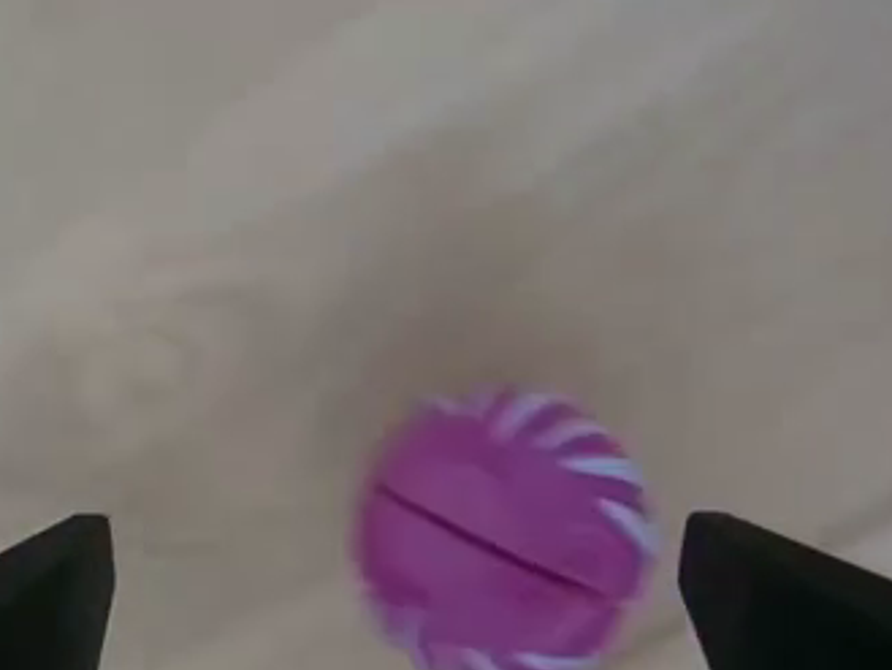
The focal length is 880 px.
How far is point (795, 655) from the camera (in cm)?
8.5
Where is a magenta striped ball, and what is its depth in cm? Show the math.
Location: (502, 538)
Endpoints: (356, 541), (654, 541)
Size in pixels = 654 - 356 = 298 px
Real size ≈ 5.1 cm
Distance = focal length × real size / size in pixels = 880 × 5.1 / 298 = 15.1 cm
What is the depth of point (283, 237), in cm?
17.9
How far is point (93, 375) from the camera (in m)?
0.190
